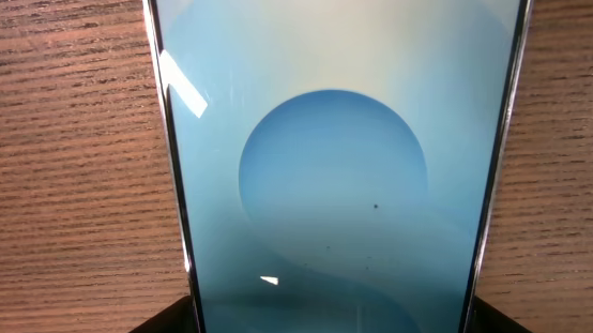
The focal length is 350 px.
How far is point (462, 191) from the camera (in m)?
0.078
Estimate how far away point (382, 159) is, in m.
0.075
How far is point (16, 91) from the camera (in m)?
0.079
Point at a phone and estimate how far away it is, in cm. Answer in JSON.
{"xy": [336, 97], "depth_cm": 7.0}
